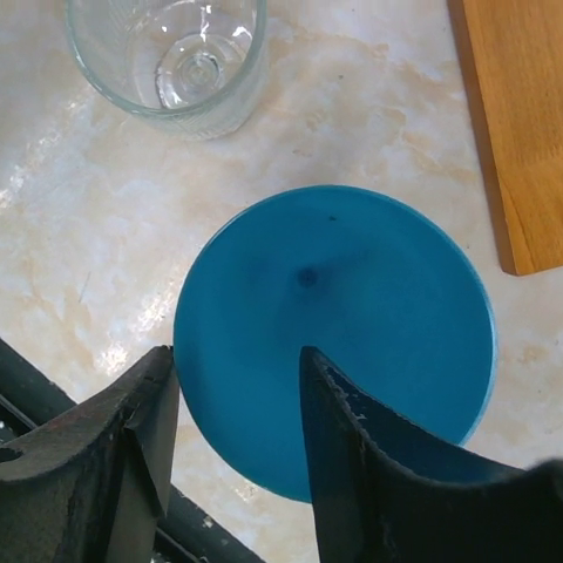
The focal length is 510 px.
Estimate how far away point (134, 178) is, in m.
0.29
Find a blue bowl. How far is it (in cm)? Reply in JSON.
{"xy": [330, 272], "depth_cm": 13.9}
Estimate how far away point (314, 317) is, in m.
0.14
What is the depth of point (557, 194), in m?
0.26
